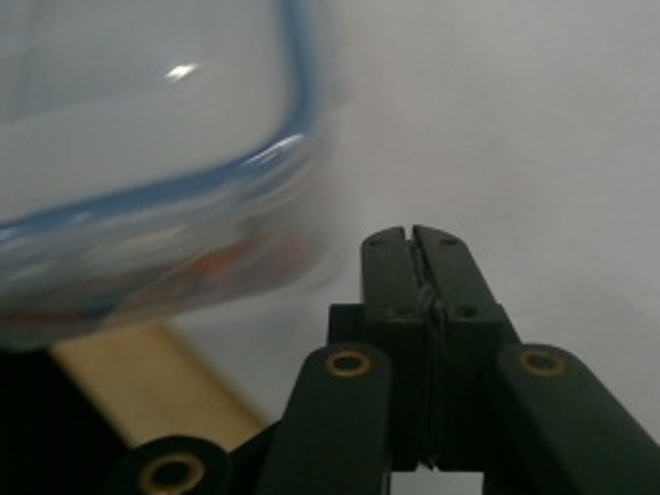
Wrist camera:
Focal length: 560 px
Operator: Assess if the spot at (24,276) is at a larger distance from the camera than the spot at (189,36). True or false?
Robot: False
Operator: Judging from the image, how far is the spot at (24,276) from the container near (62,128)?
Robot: 60 mm
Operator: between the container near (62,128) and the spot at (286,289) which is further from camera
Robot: The container near (62,128)
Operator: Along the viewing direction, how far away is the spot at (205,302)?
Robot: 177 mm
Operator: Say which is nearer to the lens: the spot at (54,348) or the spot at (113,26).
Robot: The spot at (54,348)
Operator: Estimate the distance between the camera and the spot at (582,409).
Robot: 60 mm
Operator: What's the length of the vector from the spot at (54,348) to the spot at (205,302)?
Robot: 46 mm
